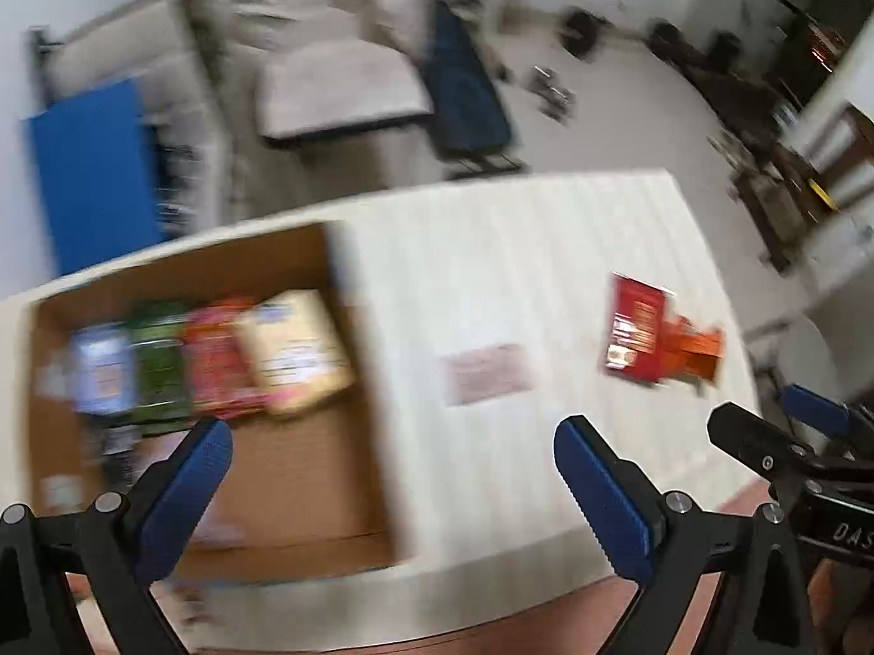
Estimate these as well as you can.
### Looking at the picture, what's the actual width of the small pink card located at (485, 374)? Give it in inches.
1.9 inches

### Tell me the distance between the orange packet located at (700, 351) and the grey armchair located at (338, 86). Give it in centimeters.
94.9 centimeters

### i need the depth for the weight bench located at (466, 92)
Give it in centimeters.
123.9 centimeters

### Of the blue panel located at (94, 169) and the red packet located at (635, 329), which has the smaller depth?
The red packet

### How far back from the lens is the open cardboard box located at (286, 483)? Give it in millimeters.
311 millimeters

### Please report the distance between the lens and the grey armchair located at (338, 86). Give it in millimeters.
882 millimeters

